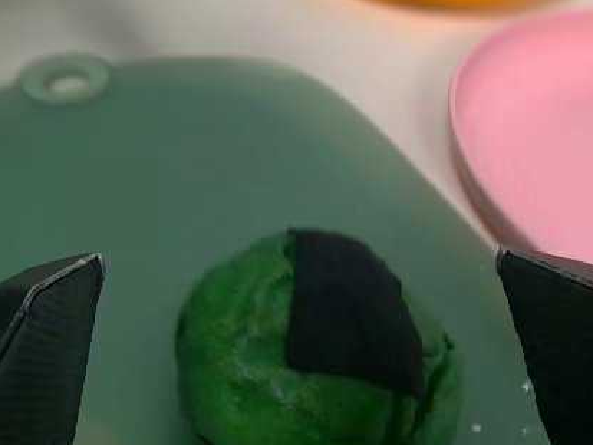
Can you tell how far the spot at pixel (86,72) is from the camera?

22.7 centimeters

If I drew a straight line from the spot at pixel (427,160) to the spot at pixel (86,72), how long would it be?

14.1 centimeters

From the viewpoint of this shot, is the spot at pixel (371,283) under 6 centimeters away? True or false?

false

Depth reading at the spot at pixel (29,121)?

20.4 centimeters

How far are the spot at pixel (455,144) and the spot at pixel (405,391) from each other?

13.1 centimeters

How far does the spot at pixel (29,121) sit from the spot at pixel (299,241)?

13.9 centimeters

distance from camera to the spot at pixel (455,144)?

21.5 centimeters

